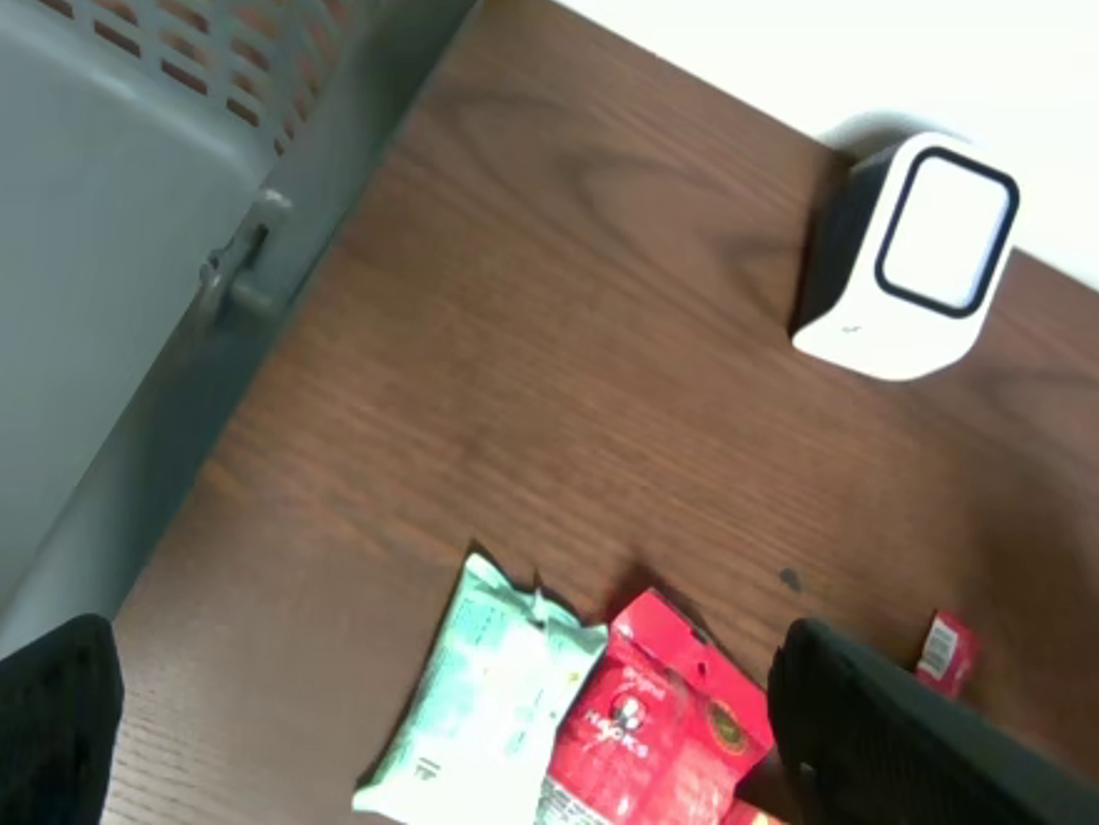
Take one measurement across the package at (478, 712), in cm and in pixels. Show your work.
Actual size ≈ 7.1 cm
Edge pixels: (419, 684), (552, 747)
Size in the image = √((552 - 419)² + (747 - 684)²) = 147 px
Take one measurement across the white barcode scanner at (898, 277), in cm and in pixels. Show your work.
Actual size ≈ 13.9 cm
Edge pixels: (864, 371), (949, 137)
Size in the image = √((949 - 864)² + (371 - 137)²) = 249 px
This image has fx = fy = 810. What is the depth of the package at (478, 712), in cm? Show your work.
Distance = focal length × actual size / size in the image = 810 × 7.1 / 147 = 39.1 cm
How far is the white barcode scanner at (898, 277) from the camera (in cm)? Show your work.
Distance = focal length × actual size / size in the image = 810 × 13.9 / 249 = 45.2 cm
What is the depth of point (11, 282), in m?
0.38
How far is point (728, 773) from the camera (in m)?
0.40
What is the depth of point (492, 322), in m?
0.46
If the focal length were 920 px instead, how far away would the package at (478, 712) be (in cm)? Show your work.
Distance = focal length × actual size / size in the image = 920 × 7.1 / 147 = 44.4 cm
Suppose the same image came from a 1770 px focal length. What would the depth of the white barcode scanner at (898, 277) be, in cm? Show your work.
Distance = focal length × actual size / size in the image = 1770 × 13.9 / 249 = 98.8 cm
